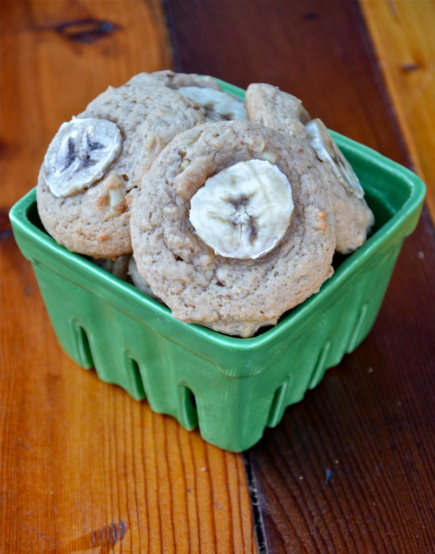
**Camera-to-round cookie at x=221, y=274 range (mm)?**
343

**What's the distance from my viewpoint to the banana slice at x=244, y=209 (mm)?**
342

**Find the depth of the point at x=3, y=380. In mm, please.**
427

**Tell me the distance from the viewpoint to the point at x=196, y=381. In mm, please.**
375

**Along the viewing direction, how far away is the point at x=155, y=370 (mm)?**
393

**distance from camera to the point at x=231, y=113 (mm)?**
380

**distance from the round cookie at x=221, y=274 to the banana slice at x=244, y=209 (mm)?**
22

